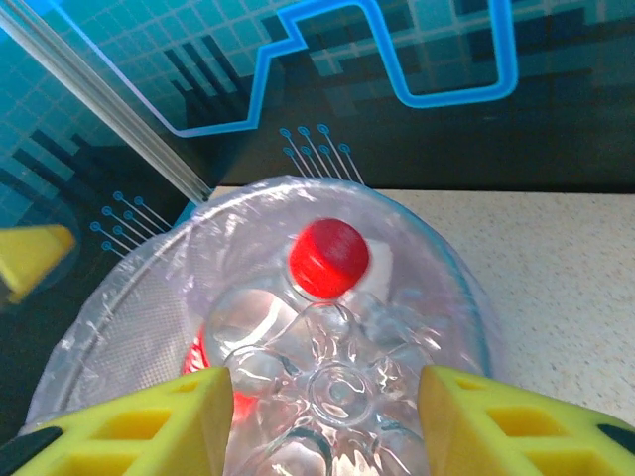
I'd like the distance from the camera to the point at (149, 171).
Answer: 80.4 centimeters
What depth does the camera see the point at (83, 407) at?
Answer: 25.0 centimeters
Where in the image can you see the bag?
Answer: (129, 297)
